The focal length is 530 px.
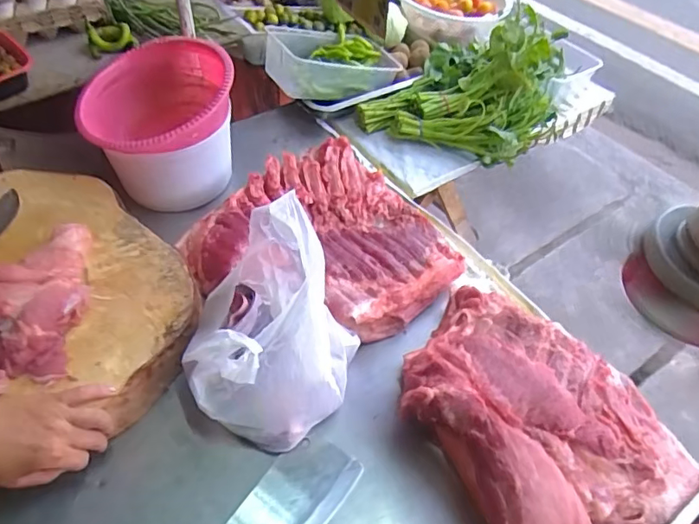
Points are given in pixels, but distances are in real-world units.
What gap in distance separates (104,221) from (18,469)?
33.3cm

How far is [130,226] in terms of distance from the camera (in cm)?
72.4

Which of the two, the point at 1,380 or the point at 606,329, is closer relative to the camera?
the point at 1,380

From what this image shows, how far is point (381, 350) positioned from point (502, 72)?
0.609 metres

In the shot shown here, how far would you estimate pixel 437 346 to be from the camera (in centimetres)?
65.9

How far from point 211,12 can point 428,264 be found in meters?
0.610

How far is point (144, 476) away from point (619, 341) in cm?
147.9

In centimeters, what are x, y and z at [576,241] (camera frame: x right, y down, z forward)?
(83.2, -7.4, 194.3)

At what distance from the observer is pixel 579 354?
0.682 metres

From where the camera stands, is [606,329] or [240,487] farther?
[606,329]

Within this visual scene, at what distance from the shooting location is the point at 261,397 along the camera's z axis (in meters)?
0.593

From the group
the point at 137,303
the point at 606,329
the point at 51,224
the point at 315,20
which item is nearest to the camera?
the point at 137,303

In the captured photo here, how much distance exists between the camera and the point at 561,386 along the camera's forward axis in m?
0.628

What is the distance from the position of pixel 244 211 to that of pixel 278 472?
38.0cm

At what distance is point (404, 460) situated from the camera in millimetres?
652

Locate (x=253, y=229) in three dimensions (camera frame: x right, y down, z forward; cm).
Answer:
(-12.3, -4.1, 67.8)

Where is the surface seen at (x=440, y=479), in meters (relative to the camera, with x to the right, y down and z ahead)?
(0.109, 0.260, 0.633)

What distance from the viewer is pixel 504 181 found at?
2.147 m

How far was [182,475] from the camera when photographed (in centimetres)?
62.2

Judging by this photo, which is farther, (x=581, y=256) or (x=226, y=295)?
(x=581, y=256)

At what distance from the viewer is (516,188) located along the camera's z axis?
6.987 ft

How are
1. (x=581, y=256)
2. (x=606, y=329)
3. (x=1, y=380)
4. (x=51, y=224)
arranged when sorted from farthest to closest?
(x=581, y=256), (x=606, y=329), (x=51, y=224), (x=1, y=380)

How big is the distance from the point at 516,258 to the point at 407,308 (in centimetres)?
123.5
